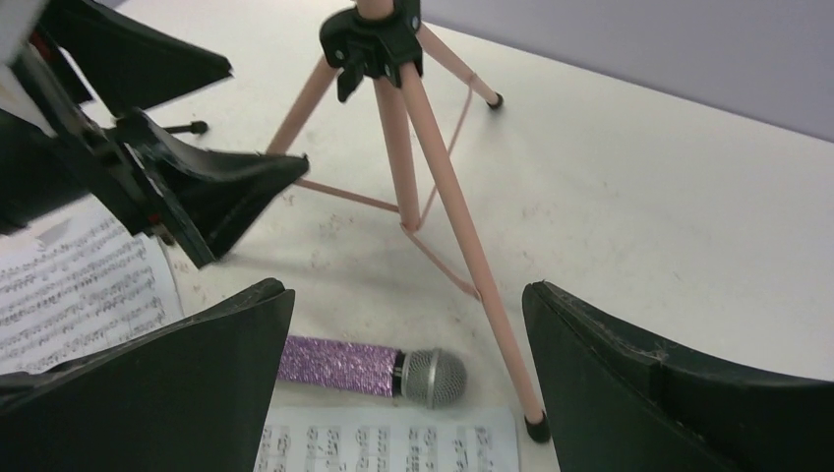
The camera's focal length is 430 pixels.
Is the page near (317,440) left or right of the robot hand?
Left.
